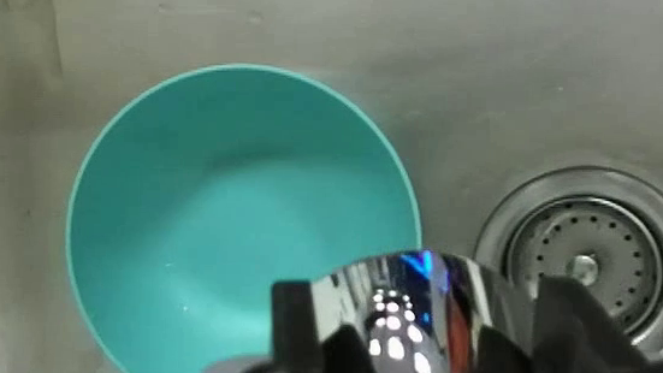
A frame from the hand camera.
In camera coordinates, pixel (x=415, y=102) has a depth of 18.4 inches.
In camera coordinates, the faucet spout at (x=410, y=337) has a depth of 6.6 inches.
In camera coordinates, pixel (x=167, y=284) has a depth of 18.3 inches.
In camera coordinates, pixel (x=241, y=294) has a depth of 18.6 inches.
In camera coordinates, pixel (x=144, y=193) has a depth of 17.7 inches.
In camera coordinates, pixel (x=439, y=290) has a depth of 7.0 inches.
